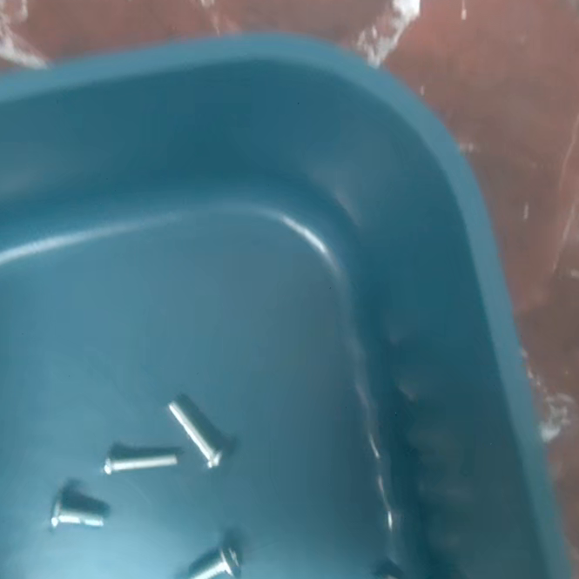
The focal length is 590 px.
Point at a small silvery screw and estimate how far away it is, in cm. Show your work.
Location: (185, 410)
Edge pixels: (177, 396), (221, 460)
Span in pixels = √((221 - 177)² + (460 - 396)²) = 78 px
Physical span ≈ 2.3 cm
Depth = focal length · physical span / span in pixels = 590 · 2.3 / 78 = 17.4 cm
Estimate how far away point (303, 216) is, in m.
0.187
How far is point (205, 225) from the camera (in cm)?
18.9
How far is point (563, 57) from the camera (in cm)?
19.9
